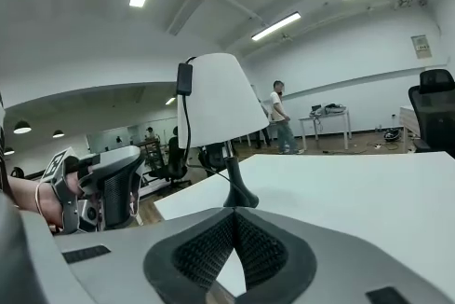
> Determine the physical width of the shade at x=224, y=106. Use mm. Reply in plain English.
The shade at x=224, y=106: about 130 millimeters.
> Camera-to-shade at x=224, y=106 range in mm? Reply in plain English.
The depth is 242 millimeters.
